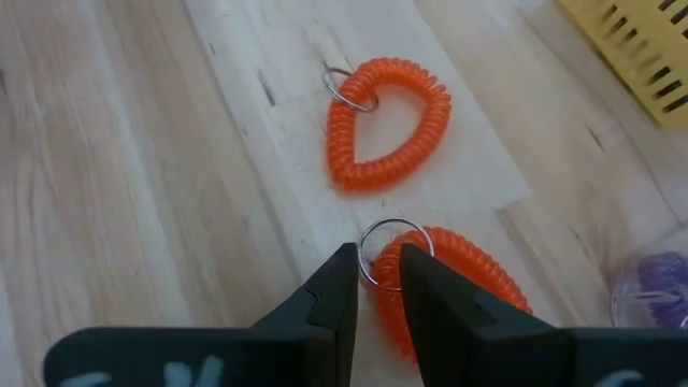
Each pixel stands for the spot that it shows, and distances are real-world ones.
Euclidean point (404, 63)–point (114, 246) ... 12.1 cm.
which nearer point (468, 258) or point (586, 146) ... Point (468, 258).
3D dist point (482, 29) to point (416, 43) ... 3.6 cm.
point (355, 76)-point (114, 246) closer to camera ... Point (114, 246).
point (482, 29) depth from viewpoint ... 16.3 cm.
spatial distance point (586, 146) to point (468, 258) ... 8.3 cm.
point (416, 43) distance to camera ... 15.4 cm.
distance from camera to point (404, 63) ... 13.9 cm.
